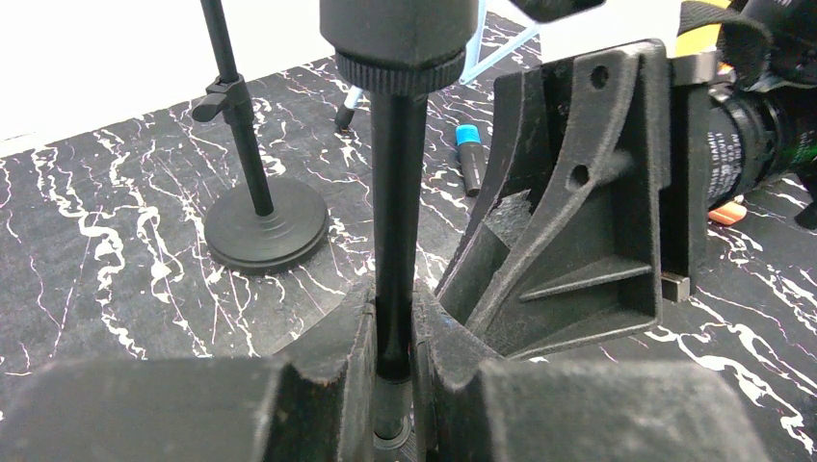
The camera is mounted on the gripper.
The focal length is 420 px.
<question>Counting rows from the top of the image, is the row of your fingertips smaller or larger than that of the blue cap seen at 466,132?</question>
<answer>Larger.</answer>
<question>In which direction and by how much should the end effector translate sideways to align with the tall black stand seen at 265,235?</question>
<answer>0.115 m left.</answer>
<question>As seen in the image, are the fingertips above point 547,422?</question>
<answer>Yes.</answer>
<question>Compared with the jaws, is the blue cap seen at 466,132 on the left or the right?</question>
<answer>Right.</answer>
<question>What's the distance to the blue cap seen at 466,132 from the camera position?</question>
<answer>About 0.478 m.</answer>
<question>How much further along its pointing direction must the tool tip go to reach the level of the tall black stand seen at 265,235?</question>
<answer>About 0.147 m.</answer>
